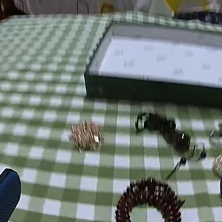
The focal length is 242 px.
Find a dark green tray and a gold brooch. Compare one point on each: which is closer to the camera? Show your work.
Dark green tray: pixel (199, 96), depth: about 28.4 cm
Gold brooch: pixel (86, 136), depth: about 24.9 cm
Depths: 24.9 < 28.4
Closer to the camera: gold brooch
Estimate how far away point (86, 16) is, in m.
0.569
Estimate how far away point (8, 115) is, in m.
0.273
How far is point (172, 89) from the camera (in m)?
0.283
